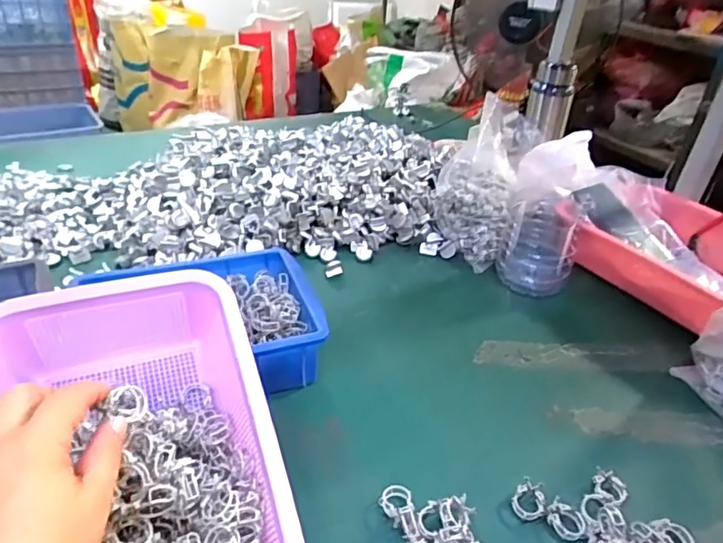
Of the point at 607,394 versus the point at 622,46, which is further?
the point at 622,46

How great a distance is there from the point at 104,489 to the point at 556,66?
85.4 cm

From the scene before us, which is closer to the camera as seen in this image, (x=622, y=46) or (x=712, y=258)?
(x=712, y=258)

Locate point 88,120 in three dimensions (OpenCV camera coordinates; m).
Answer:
(-1.219, -0.675, 2.362)

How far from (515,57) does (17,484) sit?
7.532 ft

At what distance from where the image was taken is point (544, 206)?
0.770 meters

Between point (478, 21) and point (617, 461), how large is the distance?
2.302 m

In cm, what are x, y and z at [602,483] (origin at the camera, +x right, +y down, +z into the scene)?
(21.3, 18.7, 46.7)

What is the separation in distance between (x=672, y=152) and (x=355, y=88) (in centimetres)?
144.7

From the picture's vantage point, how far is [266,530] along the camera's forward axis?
367 mm

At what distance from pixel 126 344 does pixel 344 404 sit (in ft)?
0.728

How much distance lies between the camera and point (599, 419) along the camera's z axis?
0.534 metres

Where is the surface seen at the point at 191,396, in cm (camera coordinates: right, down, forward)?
(-14.4, 10.7, 44.9)

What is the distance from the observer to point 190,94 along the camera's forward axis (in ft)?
7.338

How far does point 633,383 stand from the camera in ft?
1.956

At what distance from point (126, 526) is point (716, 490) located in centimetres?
49.2

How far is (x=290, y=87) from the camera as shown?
280.5 cm

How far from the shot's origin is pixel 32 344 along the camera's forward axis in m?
0.416

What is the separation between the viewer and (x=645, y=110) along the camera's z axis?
165.2cm

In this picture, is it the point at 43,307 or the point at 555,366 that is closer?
the point at 43,307

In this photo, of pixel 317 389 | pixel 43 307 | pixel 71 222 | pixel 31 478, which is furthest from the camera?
pixel 71 222

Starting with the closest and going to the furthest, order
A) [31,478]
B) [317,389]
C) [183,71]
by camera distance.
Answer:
[31,478] < [317,389] < [183,71]

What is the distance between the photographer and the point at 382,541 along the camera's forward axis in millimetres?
418
